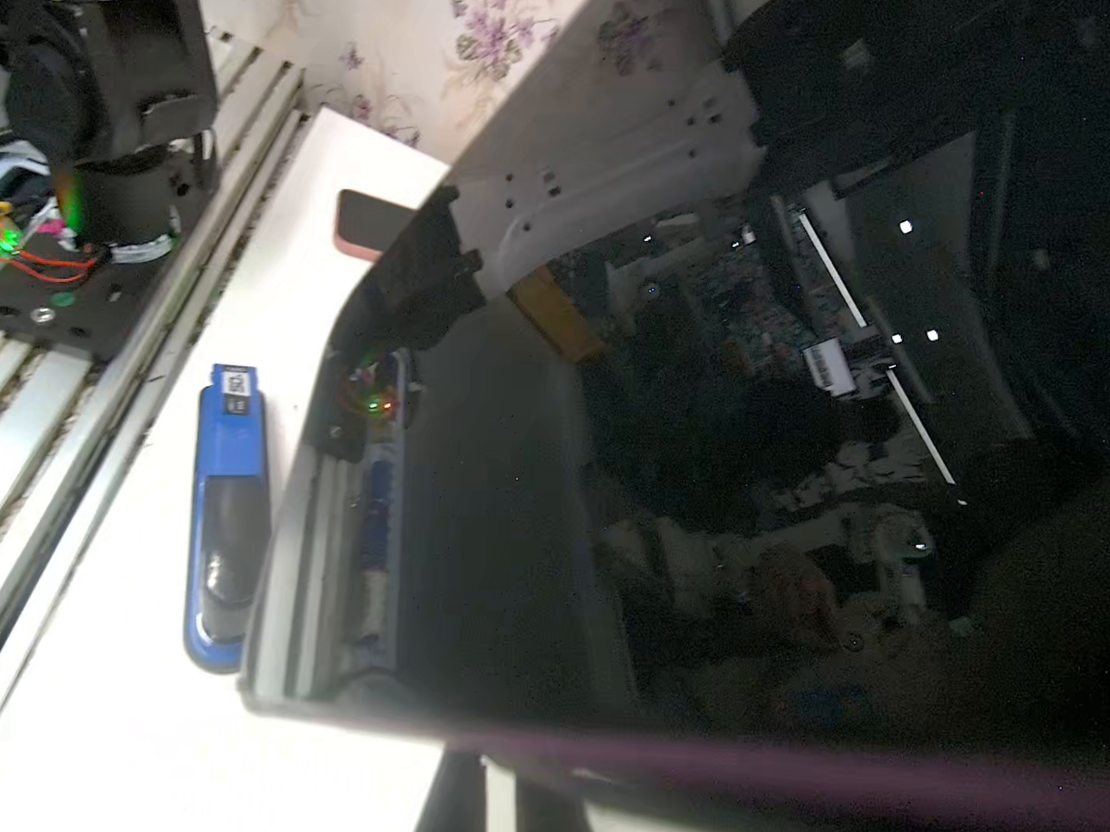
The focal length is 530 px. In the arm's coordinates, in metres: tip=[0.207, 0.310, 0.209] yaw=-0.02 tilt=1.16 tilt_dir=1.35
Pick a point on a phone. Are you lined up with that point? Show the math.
Phone: pixel (369, 219)
Where the gripper would land if lowered straight down: (310, 808)
Gap right in the image ≈ -0.031 m, after correcting for the viewing angle (in raw pixels, the point is right of the landing spot)
Gap up in the image ≈ 0.401 m
Image right, in the arm's axes = (cos(yaw), sin(yaw)) = (cos(-0.02), sin(-0.02)) = (1.000, -0.020)
Image up, in the arm's axes = (-sin(yaw), cos(yaw)) = (0.020, 1.000)
Move = gap right × image right + gap up × image up = -0.031 × (1.000, -0.020) + 0.401 × (0.020, 1.000) = (-0.023, 0.402) m
Target = tip + move = (0.207, 0.310) + (-0.023, 0.402) = (0.184, 0.712) m
Distance to move = √((-0.023)² + 0.402²) = 0.403 m
Lined up (within 0.02 m)? 0.403 ≥ 0.02, so no
